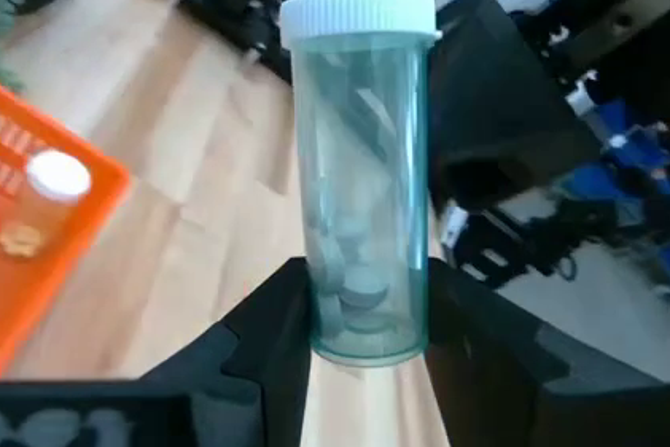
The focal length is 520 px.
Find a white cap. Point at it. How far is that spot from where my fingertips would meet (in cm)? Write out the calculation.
Where the fingertips would meet: pixel (371, 283), depth ≈ 11.0 cm
White cap: pixel (357, 13), depth ≈ 7.8 cm
Forward = object depth − fingertip depth = 7.8 − 11.0 = -3.2 cm
Right of the fingertips ≈ -0.5 cm
Down from the fingertips ≈ -4.6 cm
Distance = √(forward² + right² + down²) = √((-3.2)² + (-0.5)² + (-4.6)²) = 5.6 cm
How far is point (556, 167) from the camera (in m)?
0.16
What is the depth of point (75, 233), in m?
0.25
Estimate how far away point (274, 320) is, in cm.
7.6
